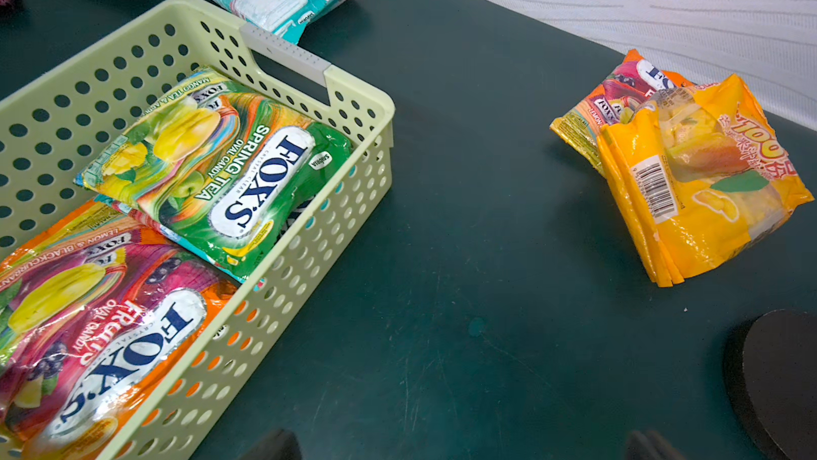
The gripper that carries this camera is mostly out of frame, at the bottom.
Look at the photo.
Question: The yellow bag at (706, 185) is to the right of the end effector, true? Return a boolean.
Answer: True

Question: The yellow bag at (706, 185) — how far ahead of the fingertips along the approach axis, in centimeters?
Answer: 21.6 centimeters.

